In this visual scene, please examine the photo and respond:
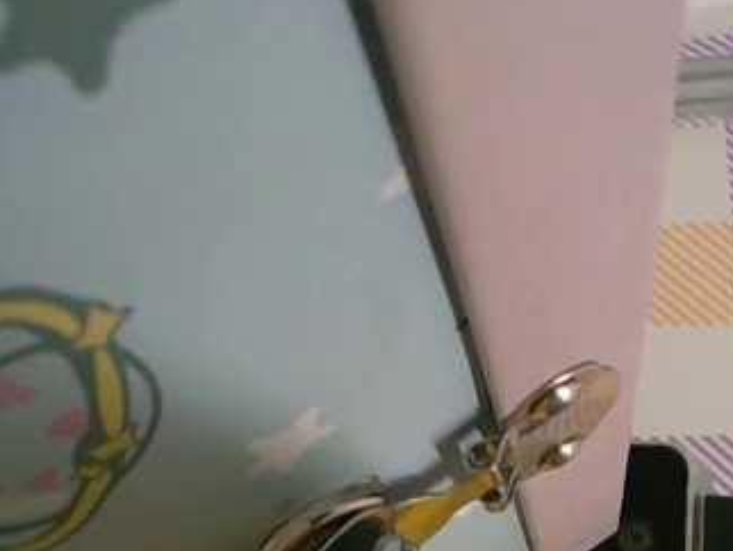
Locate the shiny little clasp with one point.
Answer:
(552,422)

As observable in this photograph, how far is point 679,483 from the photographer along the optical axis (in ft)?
0.63

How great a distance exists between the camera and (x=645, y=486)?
0.20 m

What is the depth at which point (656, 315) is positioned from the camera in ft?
2.32

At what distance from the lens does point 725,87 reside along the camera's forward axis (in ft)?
2.41

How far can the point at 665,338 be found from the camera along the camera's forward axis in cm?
69.8
